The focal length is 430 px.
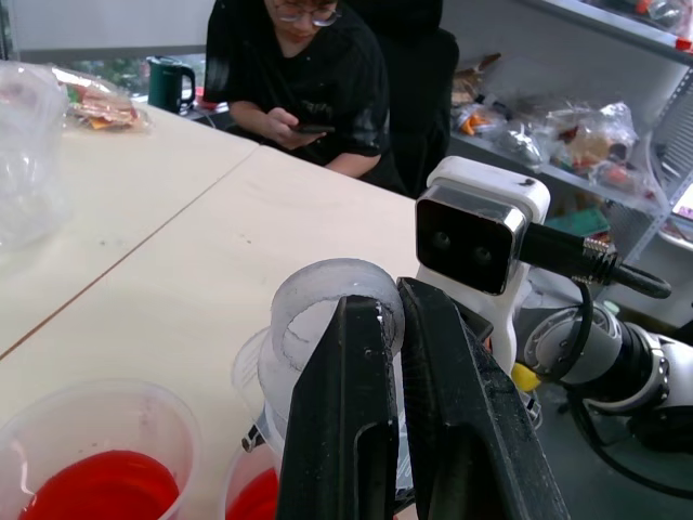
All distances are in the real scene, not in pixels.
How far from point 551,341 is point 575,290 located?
0.034 meters

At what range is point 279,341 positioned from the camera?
0.352ft

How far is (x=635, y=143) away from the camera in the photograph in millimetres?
1386

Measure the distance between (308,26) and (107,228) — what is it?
665mm

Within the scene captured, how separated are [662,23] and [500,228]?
1488 millimetres

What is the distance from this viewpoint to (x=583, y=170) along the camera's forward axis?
1.422 metres

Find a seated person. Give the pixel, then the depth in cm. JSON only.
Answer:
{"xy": [315, 76], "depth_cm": 96.1}

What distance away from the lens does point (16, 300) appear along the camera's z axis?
31.2 cm

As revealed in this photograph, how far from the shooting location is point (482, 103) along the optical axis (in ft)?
5.076

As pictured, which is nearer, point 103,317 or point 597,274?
point 597,274

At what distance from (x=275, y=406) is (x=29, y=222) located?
365 mm

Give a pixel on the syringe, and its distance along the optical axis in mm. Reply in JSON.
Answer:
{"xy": [279, 395], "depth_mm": 113}

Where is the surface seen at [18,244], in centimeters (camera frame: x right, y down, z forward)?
(-26.7, -1.6, 35.1)

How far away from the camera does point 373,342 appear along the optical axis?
72 millimetres

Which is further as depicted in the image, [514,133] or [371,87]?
[514,133]

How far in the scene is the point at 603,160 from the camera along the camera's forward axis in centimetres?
139.1

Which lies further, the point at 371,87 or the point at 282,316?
the point at 371,87

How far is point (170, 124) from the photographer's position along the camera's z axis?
0.660 m

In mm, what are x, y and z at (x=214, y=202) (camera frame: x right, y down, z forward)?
(-151, -73, 509)
